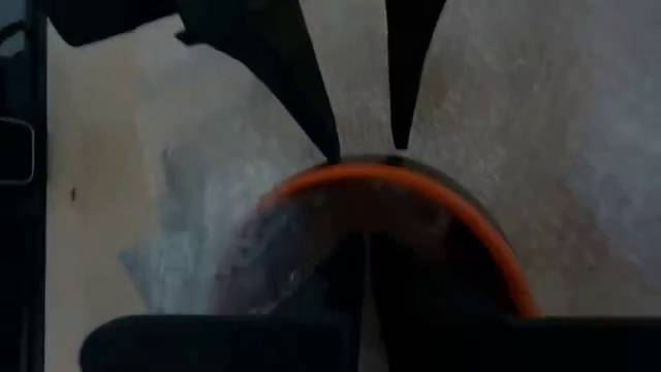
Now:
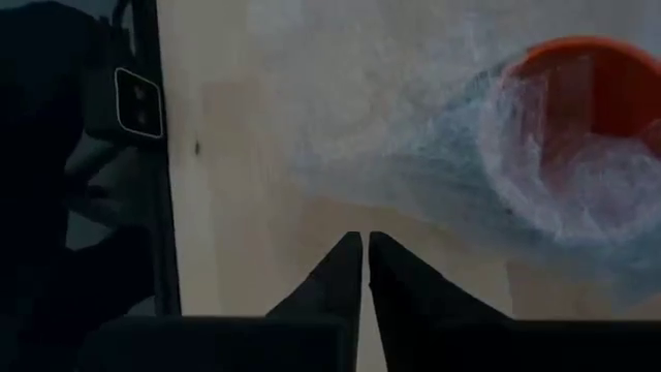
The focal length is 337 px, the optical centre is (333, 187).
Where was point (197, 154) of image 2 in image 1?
[73, 200]
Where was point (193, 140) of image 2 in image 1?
[71, 184]
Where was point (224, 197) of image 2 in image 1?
[95, 251]
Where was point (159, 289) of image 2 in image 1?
[23, 346]
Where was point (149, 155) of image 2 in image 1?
[27, 198]
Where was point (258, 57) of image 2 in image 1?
[141, 95]
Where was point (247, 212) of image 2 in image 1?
[115, 270]
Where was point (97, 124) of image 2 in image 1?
out of view
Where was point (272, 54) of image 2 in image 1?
[155, 92]
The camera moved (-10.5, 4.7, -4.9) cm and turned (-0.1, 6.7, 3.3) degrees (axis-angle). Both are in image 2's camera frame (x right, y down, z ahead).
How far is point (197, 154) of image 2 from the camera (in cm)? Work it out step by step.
Same point in image 1: (73, 200)
Lens distortion: small
Without the rotation = (73, 200) rotated by (0.1, -6.7, -3.3) degrees = (5, 219)
Parallax in x = 5 − 197 = -192 px
Pixels from centre = 5 − 333 = -328 px
Depth = (focal length × move right − pixels from centre × move ahead) / parallax = (337 × (-10.5) − (-328) × (-4.9)) / (-192) = (-3538.5 − 1607.2) / (-192) = -5145.7 / (-192) = 26.8 cm
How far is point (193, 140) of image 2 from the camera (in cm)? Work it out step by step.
Same point in image 1: (71, 184)
Lens distortion: small
Without the rotation = (71, 184) rotated by (0.1, -6.7, -3.3) degrees = (1, 201)
Parallax in x = 1 − 193 = -192 px
Pixels from centre = 1 − 333 = -332 px
Depth = (focal length × move right − pixels from centre × move ahead) / parallax = (337 × (-10.5) − (-332) × (-4.9)) / (-192) = (-3538.5 − 1626.8) / (-192) = -5165.3 / (-192) = 26.9 cm
